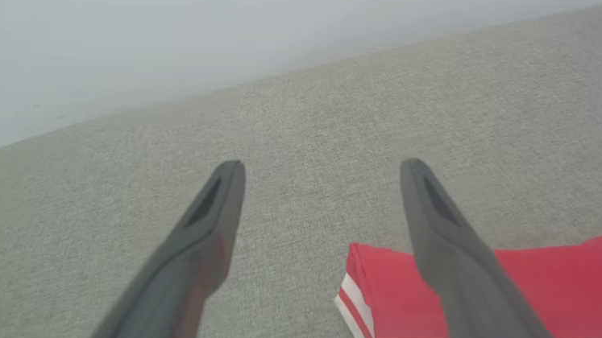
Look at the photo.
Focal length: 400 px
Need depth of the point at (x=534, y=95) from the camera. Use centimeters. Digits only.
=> 30.7
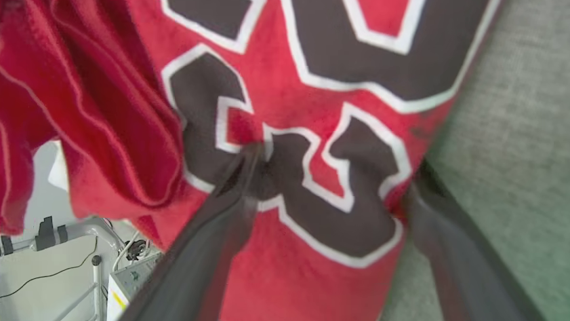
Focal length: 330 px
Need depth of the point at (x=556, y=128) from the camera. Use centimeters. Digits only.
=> 5.9
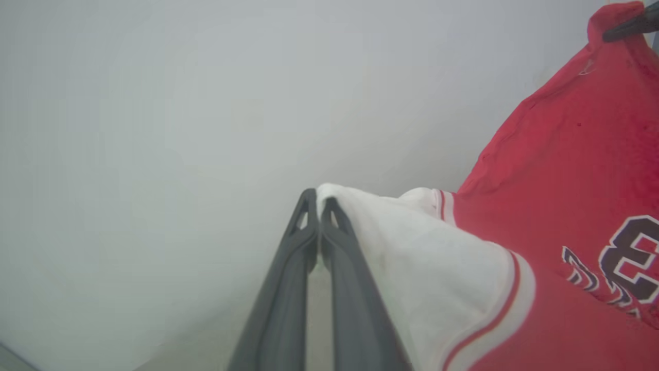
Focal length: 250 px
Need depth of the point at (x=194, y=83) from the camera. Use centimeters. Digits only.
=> 42.8
